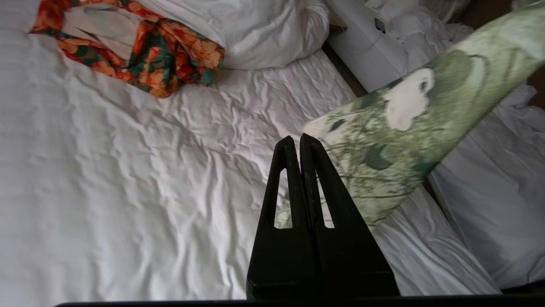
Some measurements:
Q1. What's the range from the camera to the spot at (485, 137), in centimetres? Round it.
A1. 125 centimetres

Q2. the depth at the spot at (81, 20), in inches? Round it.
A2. 27 inches

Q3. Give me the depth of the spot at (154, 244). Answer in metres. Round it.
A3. 0.50 metres

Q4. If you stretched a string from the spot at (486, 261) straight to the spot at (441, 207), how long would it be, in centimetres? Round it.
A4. 28 centimetres

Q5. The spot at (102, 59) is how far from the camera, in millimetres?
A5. 670 millimetres

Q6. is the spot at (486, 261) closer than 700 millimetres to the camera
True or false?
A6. False

